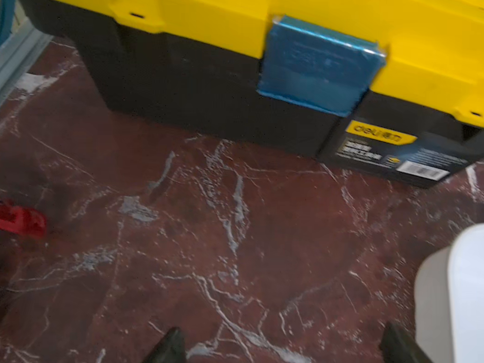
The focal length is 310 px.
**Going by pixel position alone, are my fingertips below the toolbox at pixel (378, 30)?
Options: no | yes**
yes

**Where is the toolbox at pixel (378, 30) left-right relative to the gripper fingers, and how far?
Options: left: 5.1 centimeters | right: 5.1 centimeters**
right: 5.1 centimeters

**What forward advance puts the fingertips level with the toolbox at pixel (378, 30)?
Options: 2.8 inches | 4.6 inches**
4.6 inches

